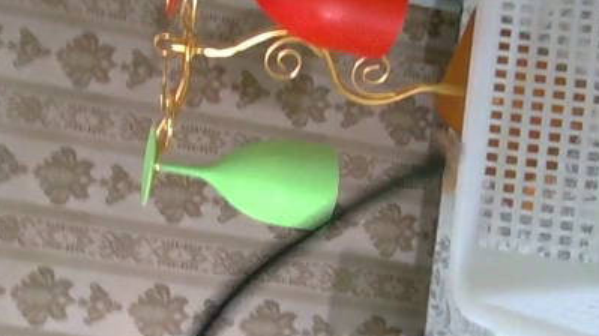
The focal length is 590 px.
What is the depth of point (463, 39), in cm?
62.6
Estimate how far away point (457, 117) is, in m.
0.610
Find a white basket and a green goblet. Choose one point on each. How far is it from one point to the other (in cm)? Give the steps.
White basket: at (572, 248), depth ~ 41.0 cm
Green goblet: at (281, 183), depth ~ 52.0 cm
Offset in the image plane ~ 19.8 cm
Depth offset = 52.0 - 41.0 = 11.0 cm
Straight-line distance = sqrt(offset in the image plane**2 + depth offset**2) = sqrt(19.8**2 + 11.0**2) = 22.7 cm
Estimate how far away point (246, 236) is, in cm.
71.2
